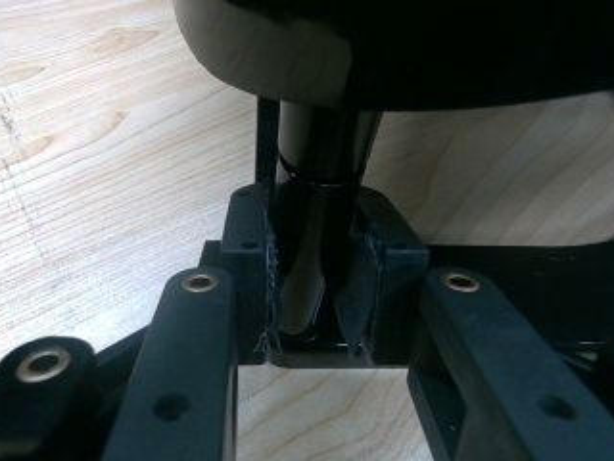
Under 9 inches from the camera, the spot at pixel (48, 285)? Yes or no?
Yes
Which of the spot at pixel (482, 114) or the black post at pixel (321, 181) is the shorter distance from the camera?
I'd say the black post at pixel (321, 181).
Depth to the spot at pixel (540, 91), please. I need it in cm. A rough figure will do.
It's about 6 centimetres away.
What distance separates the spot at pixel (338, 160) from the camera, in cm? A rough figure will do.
8 centimetres from the camera.
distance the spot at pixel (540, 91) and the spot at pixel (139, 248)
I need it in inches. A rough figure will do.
~5 inches
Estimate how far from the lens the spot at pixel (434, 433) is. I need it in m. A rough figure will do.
Close to 0.07 metres.
